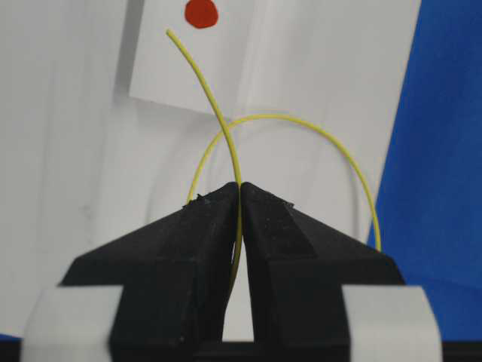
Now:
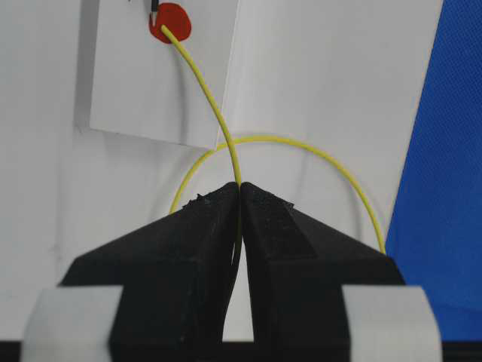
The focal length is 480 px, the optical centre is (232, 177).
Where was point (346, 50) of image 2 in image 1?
[341, 47]
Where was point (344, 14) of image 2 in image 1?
[340, 18]
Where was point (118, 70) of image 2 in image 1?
[156, 49]
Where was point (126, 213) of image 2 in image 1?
[151, 177]
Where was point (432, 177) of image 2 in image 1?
[414, 159]
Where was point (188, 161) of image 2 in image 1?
[207, 133]
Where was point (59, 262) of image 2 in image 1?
[88, 221]
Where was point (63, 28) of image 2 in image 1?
[111, 18]
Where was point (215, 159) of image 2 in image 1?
[230, 133]
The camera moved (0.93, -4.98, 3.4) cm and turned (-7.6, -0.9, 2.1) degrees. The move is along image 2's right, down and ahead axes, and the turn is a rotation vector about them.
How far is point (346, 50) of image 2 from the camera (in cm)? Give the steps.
Match in image 1: (341, 47)
Lens distortion: small
Without the rotation = (341, 47) rotated by (7.6, 0.9, -2.1) degrees = (348, -29)
Parallax in y = -29 - 50 = -79 px
Pixels from centre = -29 - 177 = -206 px
Depth = (focal length × move down - pixels from centre × move ahead) / parallax = (480 × (-4.98) - (-206) × 3.4) / (-79) = (-2390.4 - (-700.4)) / (-79) = -1690 / (-79) = 21.4 cm
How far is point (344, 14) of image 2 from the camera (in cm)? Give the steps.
Match in image 1: (340, 18)
Lens distortion: small
Without the rotation = (340, 18) rotated by (7.6, 0.9, -2.1) degrees = (347, -61)
Parallax in y = -61 - 14 = -75 px
Pixels from centre = -61 - 177 = -238 px
Depth = (focal length × move down - pixels from centre × move ahead) / parallax = (480 × (-4.98) - (-238) × 3.4) / (-75) = (-2390.4 - (-809.2)) / (-75) = -1581.2 / (-75) = 21.1 cm
